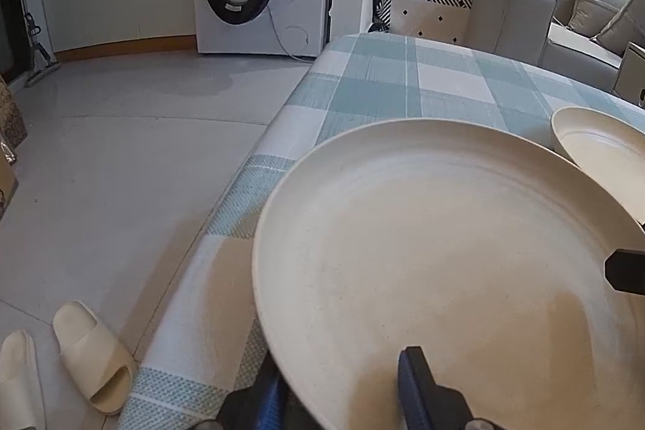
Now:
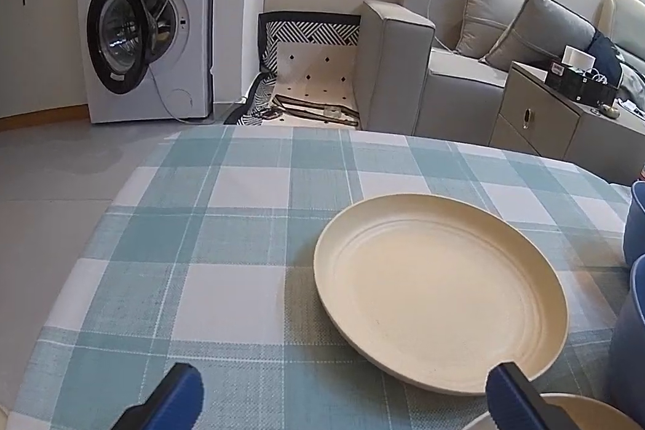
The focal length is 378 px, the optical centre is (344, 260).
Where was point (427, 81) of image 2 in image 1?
[545, 49]
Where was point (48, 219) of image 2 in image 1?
[152, 135]
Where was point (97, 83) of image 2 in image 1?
[209, 14]
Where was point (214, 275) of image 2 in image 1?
hidden
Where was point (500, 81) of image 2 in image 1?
[614, 61]
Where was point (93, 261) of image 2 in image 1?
[305, 110]
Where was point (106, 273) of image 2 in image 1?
[326, 120]
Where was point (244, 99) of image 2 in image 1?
hidden
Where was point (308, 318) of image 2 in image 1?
hidden
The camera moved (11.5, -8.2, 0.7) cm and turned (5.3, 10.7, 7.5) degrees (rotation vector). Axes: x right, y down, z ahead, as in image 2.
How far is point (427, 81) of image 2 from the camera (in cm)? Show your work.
Same point in image 1: (545, 49)
Lens distortion: too large to triangulate
Estimated depth ~ 122.3 cm
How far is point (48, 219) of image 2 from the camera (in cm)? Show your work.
Same point in image 1: (152, 135)
Lens distortion: too large to triangulate
Estimated depth ~ 94.9 cm
